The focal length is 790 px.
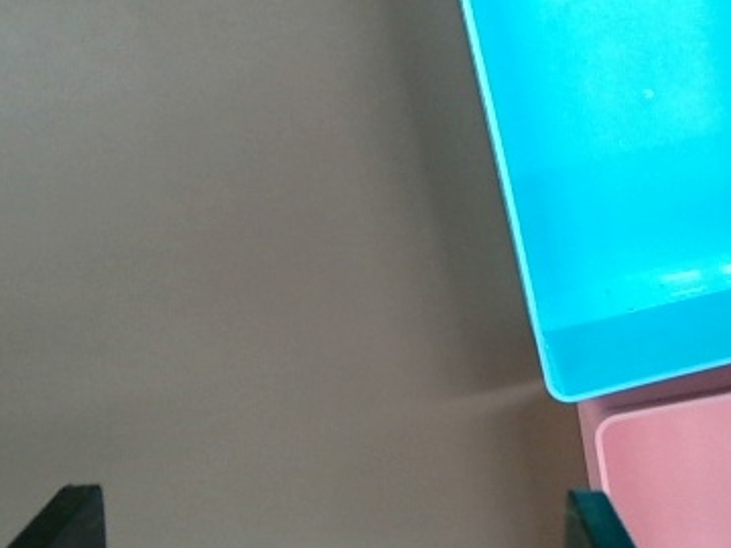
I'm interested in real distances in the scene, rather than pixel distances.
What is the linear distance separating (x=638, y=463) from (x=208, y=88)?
41.5 centimetres

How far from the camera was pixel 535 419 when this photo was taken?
1.922ft

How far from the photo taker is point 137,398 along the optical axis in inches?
23.17

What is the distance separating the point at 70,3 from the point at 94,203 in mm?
137

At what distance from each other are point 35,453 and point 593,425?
0.41m

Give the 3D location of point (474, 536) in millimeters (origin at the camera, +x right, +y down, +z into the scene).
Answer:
(83, 200, 610)

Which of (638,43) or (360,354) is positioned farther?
(360,354)

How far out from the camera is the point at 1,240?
22.09 inches

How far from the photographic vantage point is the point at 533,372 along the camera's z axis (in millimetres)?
577

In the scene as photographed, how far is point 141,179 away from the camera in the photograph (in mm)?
548

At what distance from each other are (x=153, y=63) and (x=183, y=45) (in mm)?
24

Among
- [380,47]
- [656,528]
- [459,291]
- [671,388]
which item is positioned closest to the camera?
[671,388]

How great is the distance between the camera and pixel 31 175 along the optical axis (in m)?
0.55

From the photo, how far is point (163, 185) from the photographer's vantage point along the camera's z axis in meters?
0.55

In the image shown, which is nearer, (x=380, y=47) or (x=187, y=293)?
(x=380, y=47)

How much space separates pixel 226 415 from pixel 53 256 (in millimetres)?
168

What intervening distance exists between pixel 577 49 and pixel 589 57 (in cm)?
1.0

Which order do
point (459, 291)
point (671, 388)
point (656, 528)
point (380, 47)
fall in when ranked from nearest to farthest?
1. point (671, 388)
2. point (380, 47)
3. point (459, 291)
4. point (656, 528)

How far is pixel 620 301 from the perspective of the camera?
564mm

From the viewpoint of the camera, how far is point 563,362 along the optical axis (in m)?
0.52

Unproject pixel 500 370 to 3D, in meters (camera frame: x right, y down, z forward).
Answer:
(0.099, 0.070, 0.577)

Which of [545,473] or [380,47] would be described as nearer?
[380,47]

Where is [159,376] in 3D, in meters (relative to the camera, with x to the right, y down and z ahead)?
(-0.150, 0.074, 0.584)
